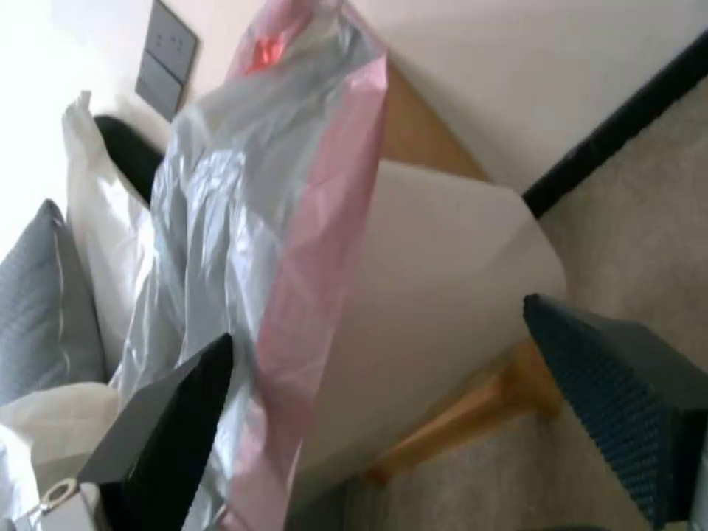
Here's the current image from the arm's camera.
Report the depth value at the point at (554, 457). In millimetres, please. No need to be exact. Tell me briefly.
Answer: 492 mm or so.
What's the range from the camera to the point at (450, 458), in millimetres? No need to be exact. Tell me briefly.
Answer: Looks like 633 mm.
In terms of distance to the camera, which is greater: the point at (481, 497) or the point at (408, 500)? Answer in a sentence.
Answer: My answer is the point at (408, 500).
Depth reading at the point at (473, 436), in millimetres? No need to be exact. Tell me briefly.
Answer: 610 mm, roughly.
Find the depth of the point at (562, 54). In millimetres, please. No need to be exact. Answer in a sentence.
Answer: The point at (562, 54) sits about 574 mm away.
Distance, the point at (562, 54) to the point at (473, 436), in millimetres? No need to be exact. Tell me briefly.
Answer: About 492 mm.
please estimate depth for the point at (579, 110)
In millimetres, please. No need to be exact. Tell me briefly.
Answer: Looks like 612 mm.
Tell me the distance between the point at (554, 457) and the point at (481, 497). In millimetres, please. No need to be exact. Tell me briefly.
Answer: roughly 124 mm
